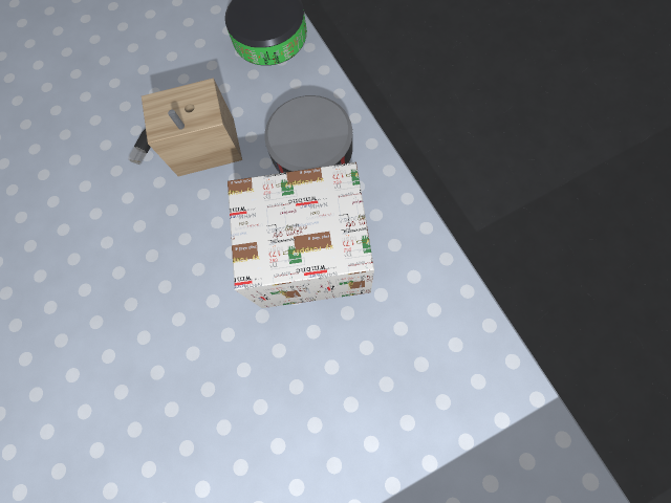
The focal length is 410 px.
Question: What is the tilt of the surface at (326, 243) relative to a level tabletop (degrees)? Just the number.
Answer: 0

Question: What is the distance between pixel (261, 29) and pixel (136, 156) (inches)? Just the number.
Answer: 7

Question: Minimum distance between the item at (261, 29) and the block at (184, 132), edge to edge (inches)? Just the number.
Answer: 3

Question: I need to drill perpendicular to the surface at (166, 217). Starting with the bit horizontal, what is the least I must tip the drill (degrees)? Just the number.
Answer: 90

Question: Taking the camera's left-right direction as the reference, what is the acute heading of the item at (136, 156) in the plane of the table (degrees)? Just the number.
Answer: 70

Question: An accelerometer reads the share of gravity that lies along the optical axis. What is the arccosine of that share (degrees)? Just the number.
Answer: 17

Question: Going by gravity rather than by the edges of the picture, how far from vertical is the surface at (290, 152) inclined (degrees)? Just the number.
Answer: 90

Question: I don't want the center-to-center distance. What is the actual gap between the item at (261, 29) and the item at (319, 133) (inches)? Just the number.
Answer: 3

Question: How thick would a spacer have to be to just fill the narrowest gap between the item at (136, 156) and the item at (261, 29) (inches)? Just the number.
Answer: 5

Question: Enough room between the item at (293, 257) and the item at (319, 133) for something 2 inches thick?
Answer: no

